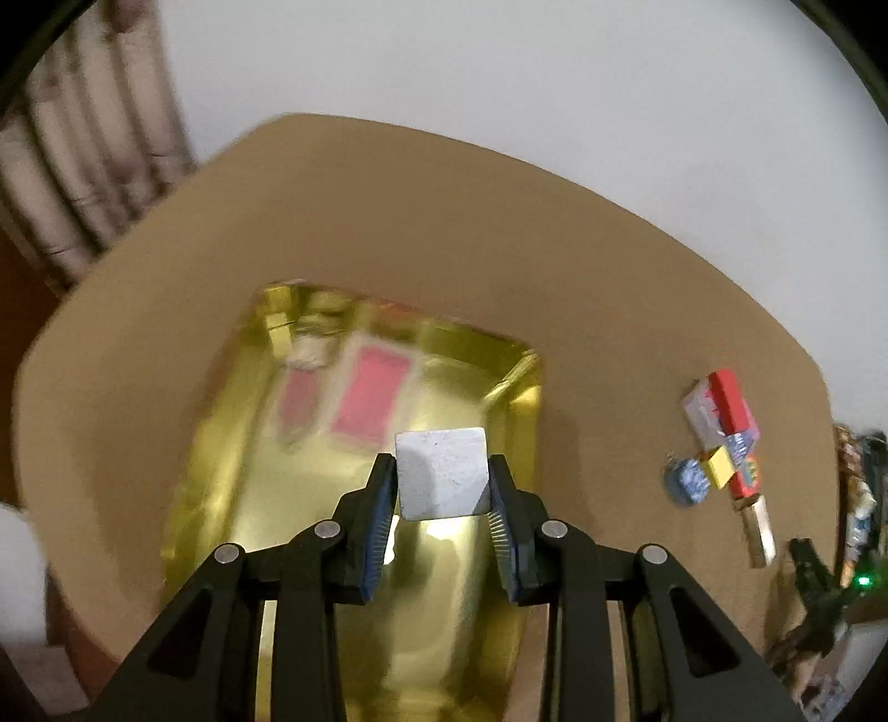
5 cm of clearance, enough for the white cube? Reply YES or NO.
YES

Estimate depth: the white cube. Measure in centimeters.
10.7 cm

